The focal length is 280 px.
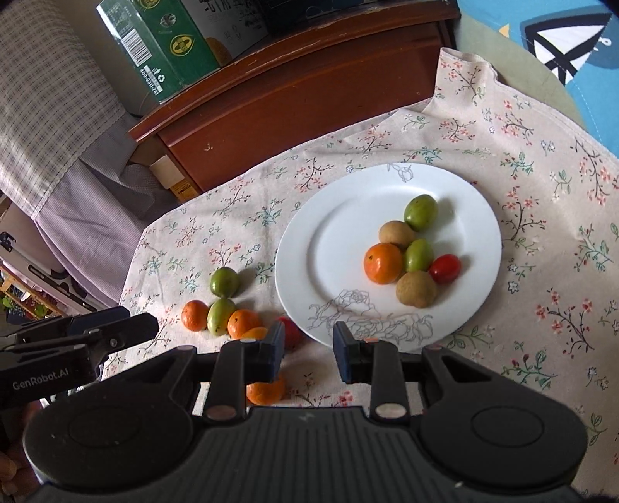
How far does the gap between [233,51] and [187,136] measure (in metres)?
0.145

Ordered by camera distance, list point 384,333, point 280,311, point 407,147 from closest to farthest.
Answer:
point 384,333 < point 280,311 < point 407,147

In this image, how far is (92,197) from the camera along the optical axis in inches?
19.18

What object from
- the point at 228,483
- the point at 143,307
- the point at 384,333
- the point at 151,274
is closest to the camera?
the point at 228,483

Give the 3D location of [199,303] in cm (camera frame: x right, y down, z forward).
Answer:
(-10.9, 4.4, 27.9)

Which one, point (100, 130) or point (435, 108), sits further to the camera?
point (100, 130)

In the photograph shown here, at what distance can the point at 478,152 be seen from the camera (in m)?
0.265

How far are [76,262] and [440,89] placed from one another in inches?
32.29

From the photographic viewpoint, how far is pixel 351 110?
1.185 ft

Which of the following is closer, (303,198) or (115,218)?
(303,198)

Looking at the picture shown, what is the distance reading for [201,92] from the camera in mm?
311

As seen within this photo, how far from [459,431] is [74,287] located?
3.193ft

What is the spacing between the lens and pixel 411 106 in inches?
13.58

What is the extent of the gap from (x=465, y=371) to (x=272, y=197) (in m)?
0.330

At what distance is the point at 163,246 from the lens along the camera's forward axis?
41.6 centimetres

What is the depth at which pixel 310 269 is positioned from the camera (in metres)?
0.265

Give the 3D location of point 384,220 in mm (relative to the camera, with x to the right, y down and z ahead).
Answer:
(75, -37, 266)

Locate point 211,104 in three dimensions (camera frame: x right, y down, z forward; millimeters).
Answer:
(-130, -214, 340)

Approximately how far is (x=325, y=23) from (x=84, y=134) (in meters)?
0.530

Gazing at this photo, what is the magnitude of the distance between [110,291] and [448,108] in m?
0.810

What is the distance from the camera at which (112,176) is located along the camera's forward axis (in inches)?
19.46

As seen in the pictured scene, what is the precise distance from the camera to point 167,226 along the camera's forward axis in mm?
443

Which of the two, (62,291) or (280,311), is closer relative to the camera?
(280,311)
